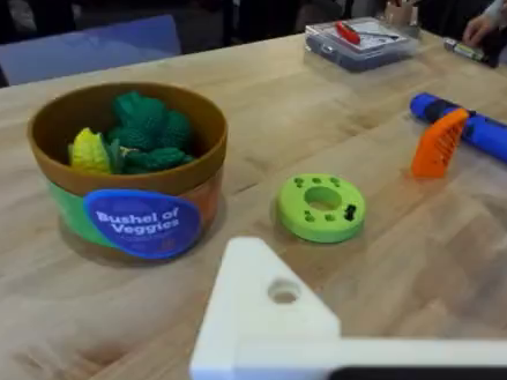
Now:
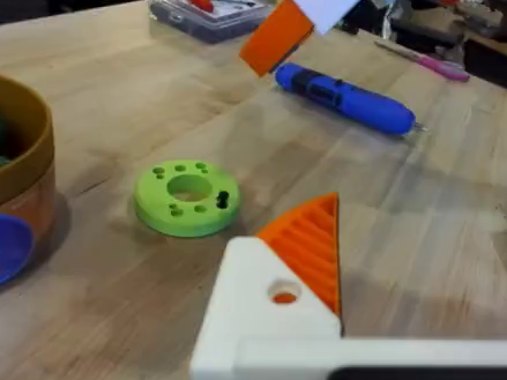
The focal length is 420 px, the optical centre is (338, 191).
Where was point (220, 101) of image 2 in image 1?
[356, 124]
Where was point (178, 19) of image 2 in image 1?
[328, 50]
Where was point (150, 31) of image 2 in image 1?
[304, 61]
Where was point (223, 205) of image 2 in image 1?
[350, 217]
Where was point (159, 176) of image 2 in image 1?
[299, 185]
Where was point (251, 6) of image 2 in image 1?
[394, 39]
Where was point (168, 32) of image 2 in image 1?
[319, 62]
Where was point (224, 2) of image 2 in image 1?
[370, 36]
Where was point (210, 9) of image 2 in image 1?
[357, 42]
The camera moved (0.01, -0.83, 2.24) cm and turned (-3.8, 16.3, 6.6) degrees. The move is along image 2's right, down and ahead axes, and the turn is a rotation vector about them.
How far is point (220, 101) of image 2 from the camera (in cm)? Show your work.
Match in image 1: (356, 124)
Lens distortion: small
Corrected for the turn = (356, 124) rotated by (3.8, -16.3, -6.6) degrees = (224, 98)
Disparity in x = 224 − 220 = 4 px, too small to triangulate
Depth ≈ 54.5 cm
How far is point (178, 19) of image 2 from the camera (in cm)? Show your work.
Match in image 1: (328, 50)
Lens distortion: small
Corrected for the turn = (328, 50) rotated by (3.8, -16.3, -6.6) degrees = (183, 19)
Disparity in x = 183 − 178 = 5 px, too small to triangulate
Depth ≈ 67.3 cm
